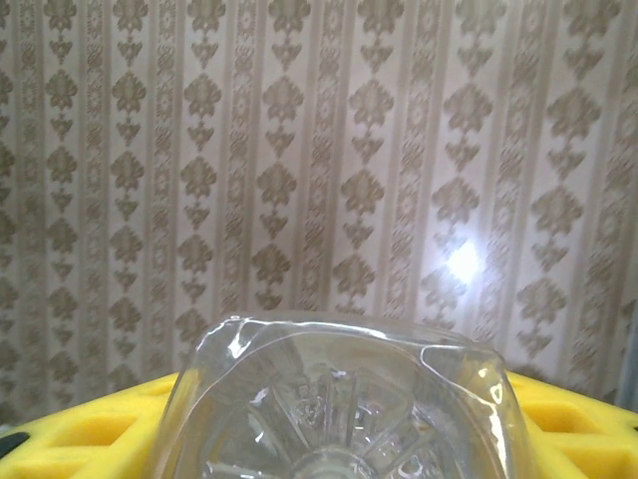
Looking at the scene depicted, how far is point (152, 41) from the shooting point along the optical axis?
0.655 metres

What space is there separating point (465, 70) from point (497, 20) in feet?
0.255

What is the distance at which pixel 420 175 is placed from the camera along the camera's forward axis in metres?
0.591

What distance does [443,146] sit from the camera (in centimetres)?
57.9

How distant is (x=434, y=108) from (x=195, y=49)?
0.400 m

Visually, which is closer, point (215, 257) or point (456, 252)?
point (456, 252)

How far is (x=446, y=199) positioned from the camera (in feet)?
1.926

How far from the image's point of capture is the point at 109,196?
27.91 inches

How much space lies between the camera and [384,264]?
24.36 inches

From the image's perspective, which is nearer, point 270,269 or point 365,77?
point 365,77

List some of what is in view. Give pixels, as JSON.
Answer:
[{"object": "clear bottle", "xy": [339, 399]}]

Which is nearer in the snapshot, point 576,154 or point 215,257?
point 576,154

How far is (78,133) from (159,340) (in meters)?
0.410

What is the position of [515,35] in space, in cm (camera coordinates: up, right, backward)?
(28.6, 27.3, -54.1)

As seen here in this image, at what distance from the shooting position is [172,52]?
65.0 centimetres

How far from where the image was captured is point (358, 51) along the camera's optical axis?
1.929 ft

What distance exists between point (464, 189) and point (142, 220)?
552mm

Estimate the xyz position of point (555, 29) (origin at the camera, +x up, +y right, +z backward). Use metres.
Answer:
(0.289, 0.322, -0.530)
